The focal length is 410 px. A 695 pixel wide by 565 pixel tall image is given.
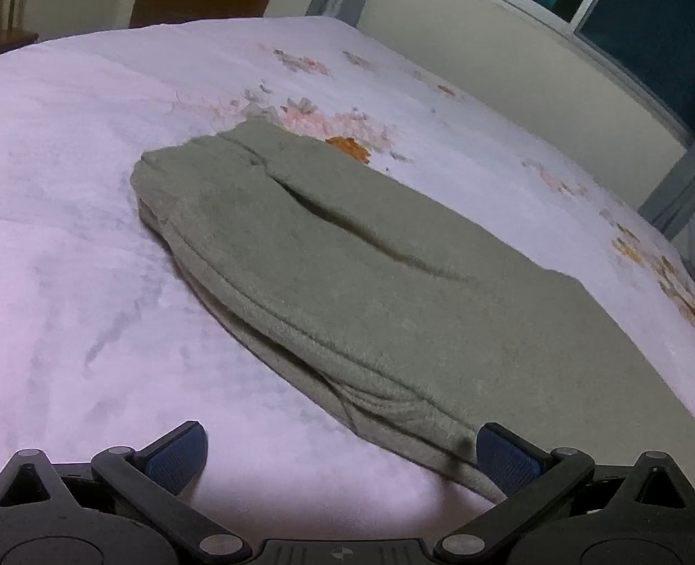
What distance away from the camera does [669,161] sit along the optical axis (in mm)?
1415

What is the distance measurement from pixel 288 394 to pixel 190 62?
48.3cm

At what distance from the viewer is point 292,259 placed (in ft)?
0.706

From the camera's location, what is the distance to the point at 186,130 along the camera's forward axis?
0.326 m

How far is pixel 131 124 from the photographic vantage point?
0.971ft

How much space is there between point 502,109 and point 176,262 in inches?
69.58

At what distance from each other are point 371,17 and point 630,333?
1714 millimetres

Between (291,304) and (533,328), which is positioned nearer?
(291,304)

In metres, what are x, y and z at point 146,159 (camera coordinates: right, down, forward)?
(-0.116, -0.074, 0.211)

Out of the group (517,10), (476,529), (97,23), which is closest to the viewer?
(476,529)

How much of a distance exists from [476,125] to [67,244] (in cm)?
82.6

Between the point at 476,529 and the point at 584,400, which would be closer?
the point at 476,529

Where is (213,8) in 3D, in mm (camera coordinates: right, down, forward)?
(-657, -1414, 1653)

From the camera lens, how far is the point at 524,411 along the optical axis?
21.4 cm

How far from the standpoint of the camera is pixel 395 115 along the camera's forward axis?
0.600 m

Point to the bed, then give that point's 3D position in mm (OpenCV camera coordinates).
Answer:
[38, 222], at (-177, -40, 185)

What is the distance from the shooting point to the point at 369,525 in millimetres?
145

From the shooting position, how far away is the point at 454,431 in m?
0.179
